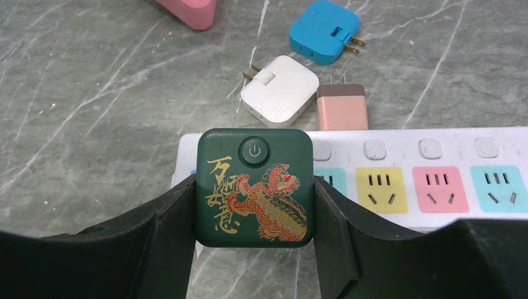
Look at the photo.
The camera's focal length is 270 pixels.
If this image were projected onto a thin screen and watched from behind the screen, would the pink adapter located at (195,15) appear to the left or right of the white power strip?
right
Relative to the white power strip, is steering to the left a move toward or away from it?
away from
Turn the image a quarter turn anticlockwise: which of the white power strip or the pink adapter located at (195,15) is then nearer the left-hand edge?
the pink adapter
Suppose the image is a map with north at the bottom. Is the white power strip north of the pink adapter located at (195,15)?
yes
